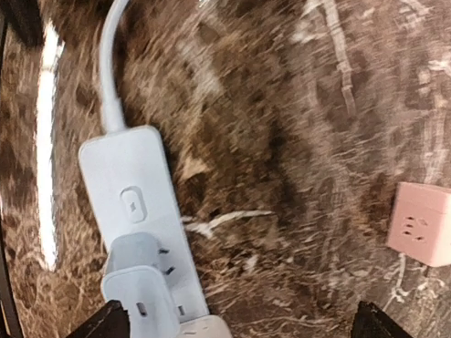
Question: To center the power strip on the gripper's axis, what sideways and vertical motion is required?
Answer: Left: 0.057 meters; up: 0.018 meters.

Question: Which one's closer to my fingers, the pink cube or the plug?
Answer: The plug.

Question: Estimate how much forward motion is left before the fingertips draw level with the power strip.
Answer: 0.073 meters.

